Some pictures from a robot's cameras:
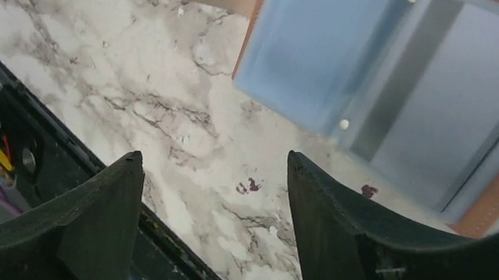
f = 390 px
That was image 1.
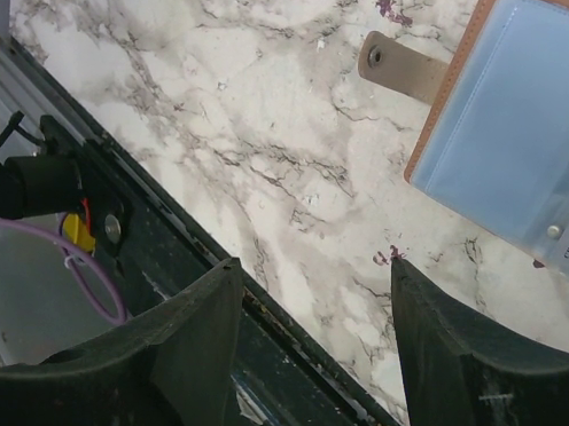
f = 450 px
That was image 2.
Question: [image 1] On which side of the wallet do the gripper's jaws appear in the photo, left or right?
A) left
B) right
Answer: A) left

